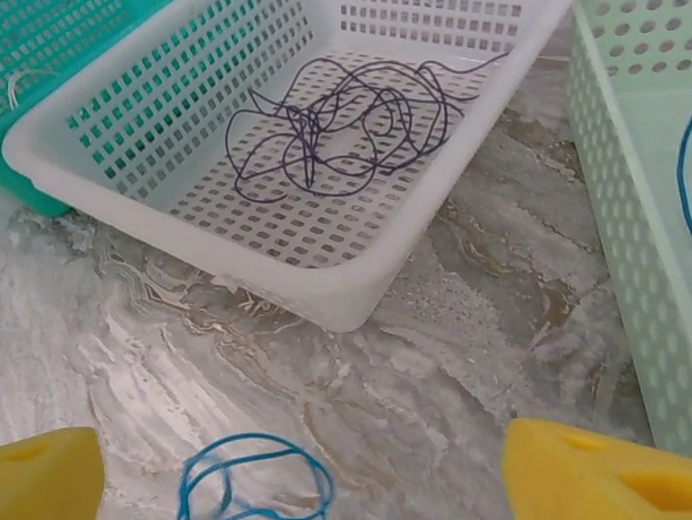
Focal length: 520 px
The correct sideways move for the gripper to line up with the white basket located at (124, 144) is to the left.
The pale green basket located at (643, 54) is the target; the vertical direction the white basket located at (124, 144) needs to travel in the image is up.
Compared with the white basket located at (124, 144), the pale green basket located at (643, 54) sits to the right in the photo.
